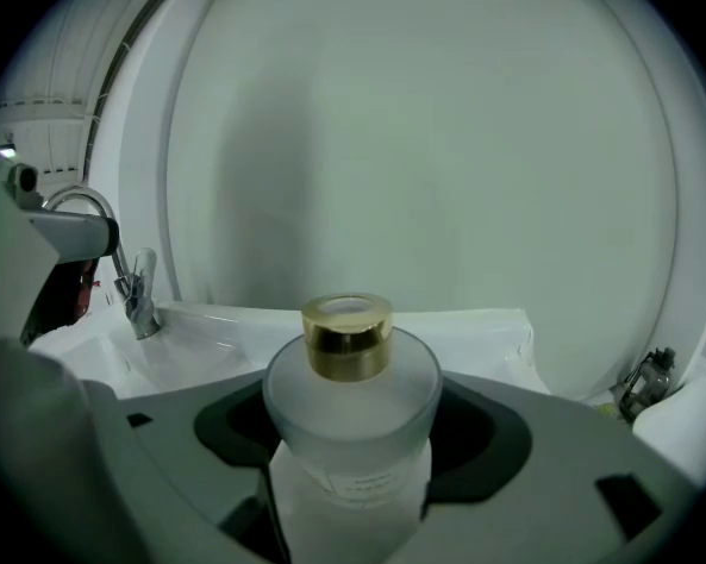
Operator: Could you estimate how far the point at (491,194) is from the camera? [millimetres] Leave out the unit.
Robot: 209
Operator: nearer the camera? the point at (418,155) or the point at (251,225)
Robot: point at (418,155)
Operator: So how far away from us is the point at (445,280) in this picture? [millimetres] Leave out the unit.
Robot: 270
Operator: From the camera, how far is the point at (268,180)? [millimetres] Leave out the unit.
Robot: 285
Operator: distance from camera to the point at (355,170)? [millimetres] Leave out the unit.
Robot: 248
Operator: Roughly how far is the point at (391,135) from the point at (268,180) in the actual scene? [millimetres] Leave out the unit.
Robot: 222
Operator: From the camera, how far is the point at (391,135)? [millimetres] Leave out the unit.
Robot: 218
